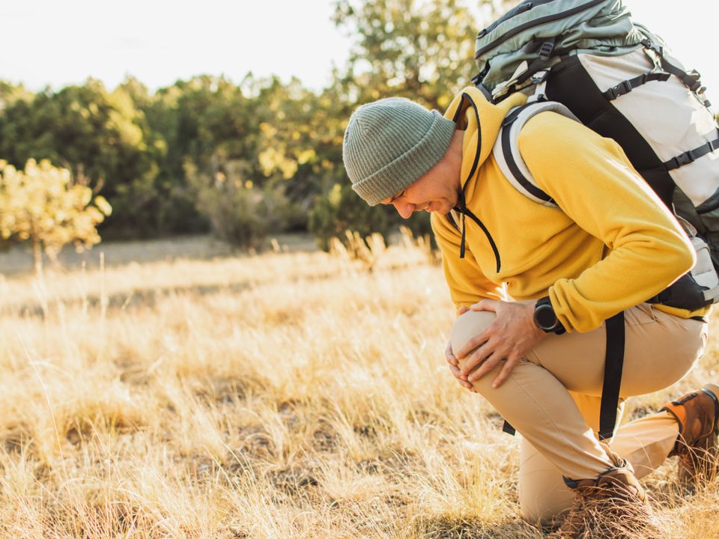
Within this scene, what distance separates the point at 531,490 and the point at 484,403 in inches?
43.6

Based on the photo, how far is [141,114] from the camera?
26.9m

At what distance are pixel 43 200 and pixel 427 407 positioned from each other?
37.2ft

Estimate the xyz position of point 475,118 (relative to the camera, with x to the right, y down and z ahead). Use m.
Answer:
(0.36, -0.47, 1.76)

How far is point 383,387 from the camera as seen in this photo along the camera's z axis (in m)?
3.16

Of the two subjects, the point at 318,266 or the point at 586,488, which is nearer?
the point at 586,488

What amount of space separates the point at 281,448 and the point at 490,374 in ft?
4.51

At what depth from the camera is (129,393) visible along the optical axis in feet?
12.0

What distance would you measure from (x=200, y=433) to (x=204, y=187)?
16.3 meters

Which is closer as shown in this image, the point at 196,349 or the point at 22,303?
the point at 196,349

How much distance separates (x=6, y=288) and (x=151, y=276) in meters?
2.80

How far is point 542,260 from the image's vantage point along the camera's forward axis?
5.77 ft

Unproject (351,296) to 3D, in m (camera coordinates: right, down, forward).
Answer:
(-0.09, 0.29, 6.08)

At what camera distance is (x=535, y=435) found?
180 centimetres

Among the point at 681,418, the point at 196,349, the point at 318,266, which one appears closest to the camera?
the point at 681,418

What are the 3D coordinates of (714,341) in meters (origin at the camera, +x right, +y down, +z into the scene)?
(2.30, 0.47, 3.70)

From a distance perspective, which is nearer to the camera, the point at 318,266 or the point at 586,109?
the point at 586,109

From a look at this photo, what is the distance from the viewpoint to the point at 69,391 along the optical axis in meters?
3.49

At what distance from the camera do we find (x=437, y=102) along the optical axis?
34.4 ft

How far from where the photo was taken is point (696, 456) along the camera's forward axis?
6.87 feet

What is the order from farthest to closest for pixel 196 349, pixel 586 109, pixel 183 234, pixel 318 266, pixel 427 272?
pixel 183 234 → pixel 318 266 → pixel 427 272 → pixel 196 349 → pixel 586 109

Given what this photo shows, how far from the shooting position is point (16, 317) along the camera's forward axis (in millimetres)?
6584

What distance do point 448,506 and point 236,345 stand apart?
2649mm
